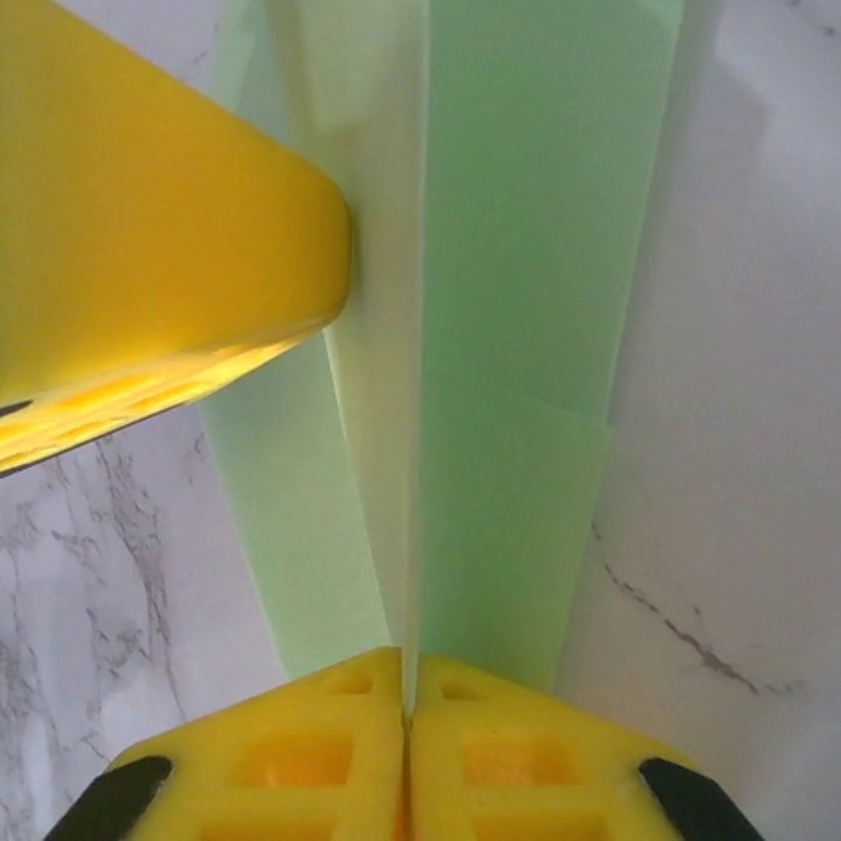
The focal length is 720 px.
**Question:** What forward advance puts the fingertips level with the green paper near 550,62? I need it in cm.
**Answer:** 3

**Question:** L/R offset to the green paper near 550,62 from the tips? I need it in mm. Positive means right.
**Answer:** +16

